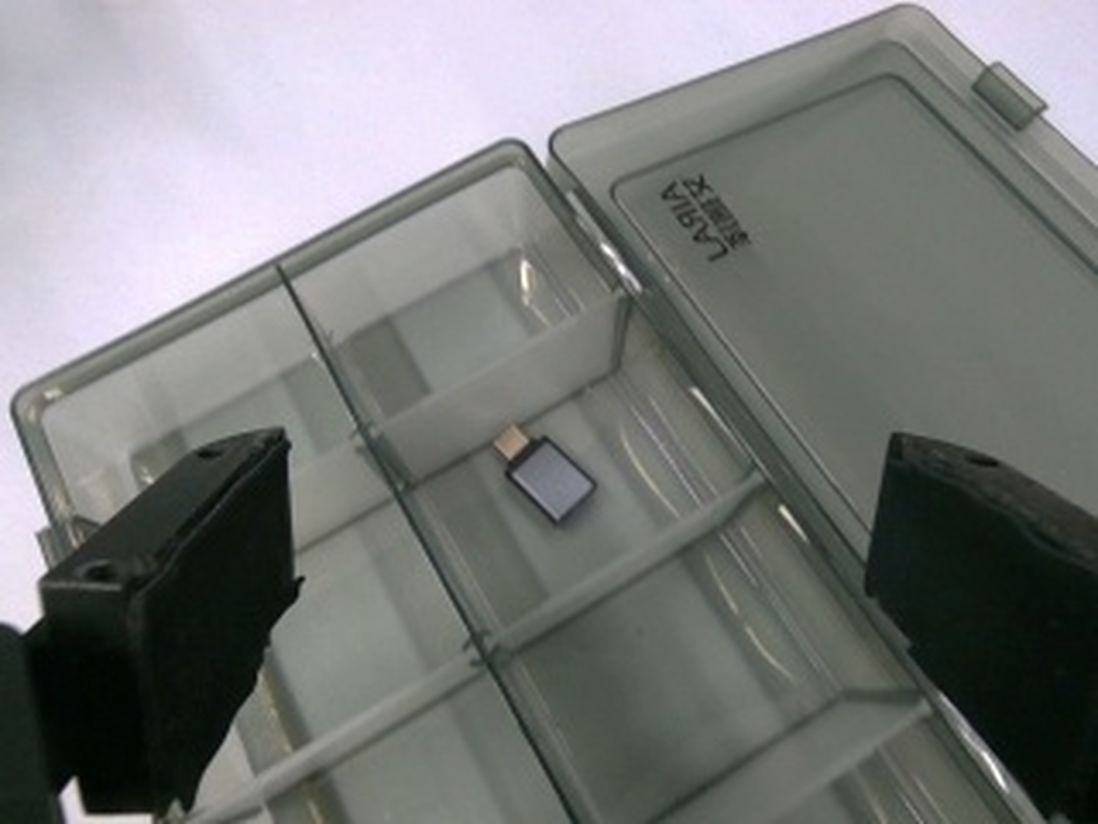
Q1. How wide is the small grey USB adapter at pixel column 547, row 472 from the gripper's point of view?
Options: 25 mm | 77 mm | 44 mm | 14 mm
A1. 14 mm

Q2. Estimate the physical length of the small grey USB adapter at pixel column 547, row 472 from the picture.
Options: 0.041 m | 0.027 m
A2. 0.027 m

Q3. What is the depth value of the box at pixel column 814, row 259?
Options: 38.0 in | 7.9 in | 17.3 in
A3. 7.9 in

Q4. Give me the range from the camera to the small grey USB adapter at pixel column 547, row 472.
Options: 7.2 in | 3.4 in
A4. 7.2 in

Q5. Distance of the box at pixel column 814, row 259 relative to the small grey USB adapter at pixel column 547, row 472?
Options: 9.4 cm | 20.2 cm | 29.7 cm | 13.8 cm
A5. 9.4 cm

